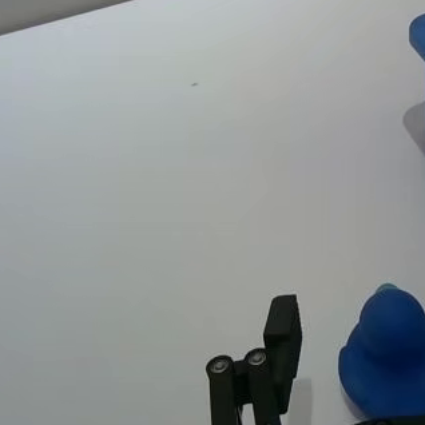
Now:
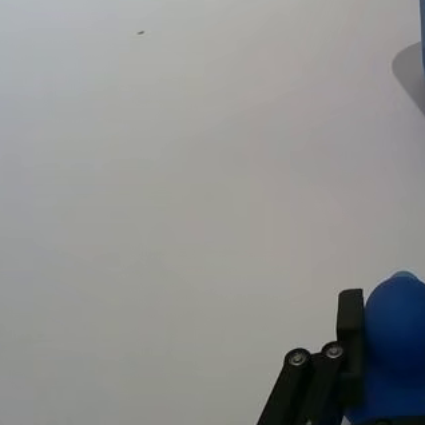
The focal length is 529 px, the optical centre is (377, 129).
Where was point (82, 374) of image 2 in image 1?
[147, 355]
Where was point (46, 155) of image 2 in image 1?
[116, 181]
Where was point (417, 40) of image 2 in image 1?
[424, 100]
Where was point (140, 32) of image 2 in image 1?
[194, 83]
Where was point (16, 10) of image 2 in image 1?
[90, 60]
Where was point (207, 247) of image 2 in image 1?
[249, 260]
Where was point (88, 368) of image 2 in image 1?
[152, 350]
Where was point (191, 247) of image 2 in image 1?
[236, 259]
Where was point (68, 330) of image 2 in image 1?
[136, 320]
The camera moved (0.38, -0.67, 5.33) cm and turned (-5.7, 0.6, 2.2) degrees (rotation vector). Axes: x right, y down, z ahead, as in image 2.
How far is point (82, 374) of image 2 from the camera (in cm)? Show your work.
Same point in image 1: (147, 355)
Lens distortion: too large to triangulate
Depth: about 18.1 cm
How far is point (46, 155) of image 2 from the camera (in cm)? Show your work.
Same point in image 1: (116, 181)
Lens distortion: too large to triangulate
Depth: about 23.8 cm
